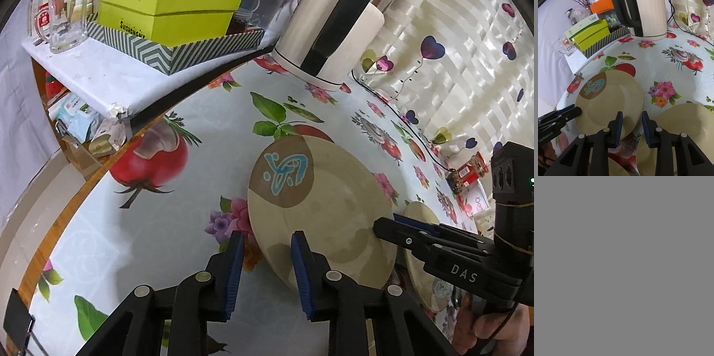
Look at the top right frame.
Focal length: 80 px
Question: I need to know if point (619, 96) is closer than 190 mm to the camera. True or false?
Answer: true

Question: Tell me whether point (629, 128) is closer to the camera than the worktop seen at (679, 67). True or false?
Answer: true

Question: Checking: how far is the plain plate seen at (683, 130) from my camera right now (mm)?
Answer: 91 mm

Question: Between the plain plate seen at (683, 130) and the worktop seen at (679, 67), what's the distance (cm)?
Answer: 13.3 cm

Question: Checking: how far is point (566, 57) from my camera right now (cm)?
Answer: 44.5 cm

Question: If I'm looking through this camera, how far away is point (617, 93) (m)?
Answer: 0.159 m

